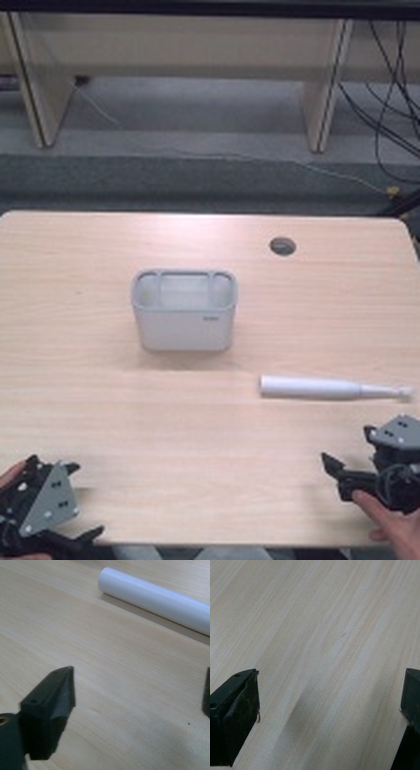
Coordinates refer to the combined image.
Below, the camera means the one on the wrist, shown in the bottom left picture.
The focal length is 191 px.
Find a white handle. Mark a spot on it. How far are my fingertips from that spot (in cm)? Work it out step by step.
Where the fingertips would meet: at (136, 676), depth ~ 11.2 cm
White handle: at (181, 608), depth ~ 17.5 cm
Ahead = object depth - fingertip depth = 17.5 - 11.2 = 6.3 cm
Right of the fingertips ~ 4.7 cm
Down from the fingertips ~ -5.8 cm
Straight-line distance = sqrt(ahead**2 + right**2 + down**2) = sqrt(6.3**2 + 4.7**2 + (-5.8)**2) = 9.8 cm
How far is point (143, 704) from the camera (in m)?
0.15
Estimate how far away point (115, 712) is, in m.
0.15
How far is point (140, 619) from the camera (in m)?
0.20
